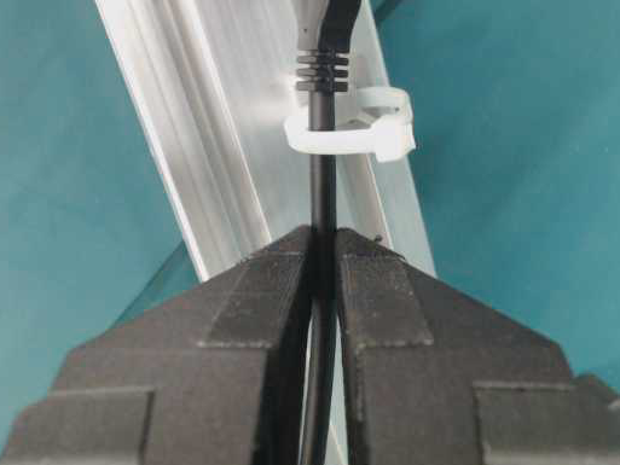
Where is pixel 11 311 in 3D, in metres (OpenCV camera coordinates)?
(-0.080, 0.021, 0.213)

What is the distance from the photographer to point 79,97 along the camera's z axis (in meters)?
0.202

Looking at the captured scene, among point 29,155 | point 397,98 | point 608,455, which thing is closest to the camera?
point 608,455

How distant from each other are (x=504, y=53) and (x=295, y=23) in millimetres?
80

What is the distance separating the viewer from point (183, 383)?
0.257ft

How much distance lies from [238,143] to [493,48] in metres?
0.091

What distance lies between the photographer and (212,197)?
194 millimetres

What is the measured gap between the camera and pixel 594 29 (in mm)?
241

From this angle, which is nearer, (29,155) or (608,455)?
(608,455)

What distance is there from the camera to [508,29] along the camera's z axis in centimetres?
23.3

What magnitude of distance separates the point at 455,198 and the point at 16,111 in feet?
0.422

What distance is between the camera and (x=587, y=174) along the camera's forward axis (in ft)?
0.839

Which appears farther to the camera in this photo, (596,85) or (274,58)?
(596,85)

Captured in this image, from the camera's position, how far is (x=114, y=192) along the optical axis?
212mm

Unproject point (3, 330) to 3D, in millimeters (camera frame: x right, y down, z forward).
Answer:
(-83, 26, 214)

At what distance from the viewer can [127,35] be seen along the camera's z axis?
0.176m

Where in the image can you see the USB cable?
[322,172]

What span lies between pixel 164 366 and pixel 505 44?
0.604 ft
